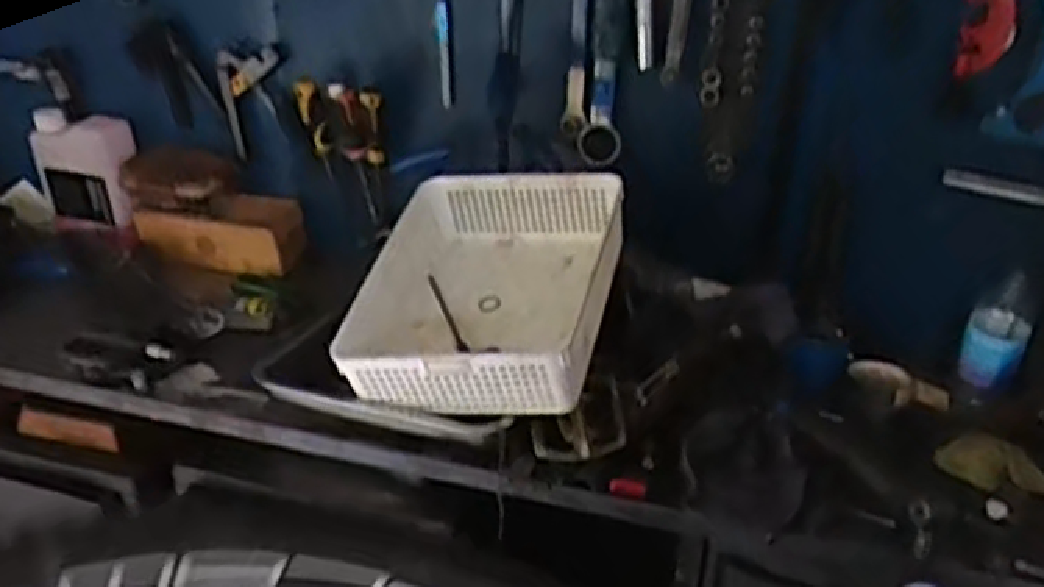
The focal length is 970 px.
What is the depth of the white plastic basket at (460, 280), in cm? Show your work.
Opposite edges: (352, 301), (608, 301)
True span ~ 28.3 cm
Span in pixels = 608 - 352 = 256 px
Distance = focal length * true span / span in pixels = 970 * 28.3 / 256 = 107.2 cm
